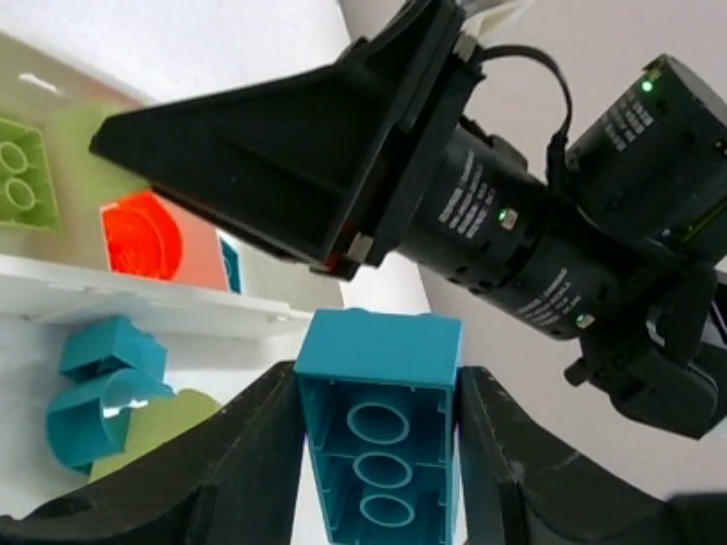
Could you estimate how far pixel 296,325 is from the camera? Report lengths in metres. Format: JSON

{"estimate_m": 0.424}

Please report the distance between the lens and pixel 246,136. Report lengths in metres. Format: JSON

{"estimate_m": 0.235}

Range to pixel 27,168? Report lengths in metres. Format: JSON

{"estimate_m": 0.298}

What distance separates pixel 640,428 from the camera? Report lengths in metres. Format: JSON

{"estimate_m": 0.785}

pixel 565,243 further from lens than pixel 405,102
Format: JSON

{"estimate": true}

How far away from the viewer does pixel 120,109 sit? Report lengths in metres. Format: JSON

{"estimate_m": 0.317}

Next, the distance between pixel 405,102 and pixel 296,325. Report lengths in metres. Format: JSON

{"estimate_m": 0.216}

